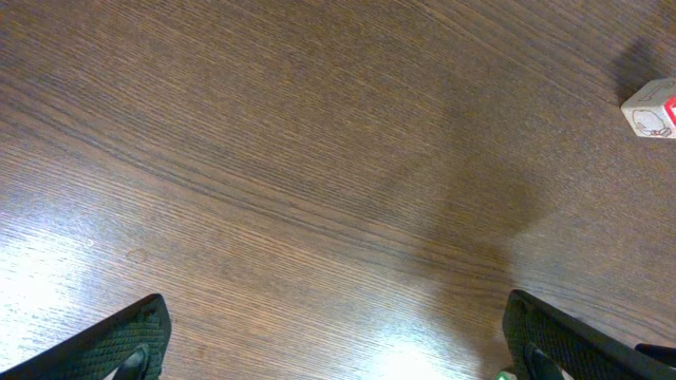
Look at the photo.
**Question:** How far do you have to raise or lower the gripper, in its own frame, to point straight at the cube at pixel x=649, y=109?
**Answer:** Move the gripper 2.0 centimetres up.

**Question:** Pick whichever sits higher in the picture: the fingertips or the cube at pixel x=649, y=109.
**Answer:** In the picture, the cube at pixel x=649, y=109 appears higher than the fingertips.

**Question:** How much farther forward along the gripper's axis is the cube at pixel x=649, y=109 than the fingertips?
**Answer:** I'd say 16.2 centimetres.

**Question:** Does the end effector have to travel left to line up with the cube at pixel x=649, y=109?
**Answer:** nope

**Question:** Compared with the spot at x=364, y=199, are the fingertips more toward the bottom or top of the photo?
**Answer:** The fingertips are nearer the bottom of the photo than the spot at x=364, y=199.

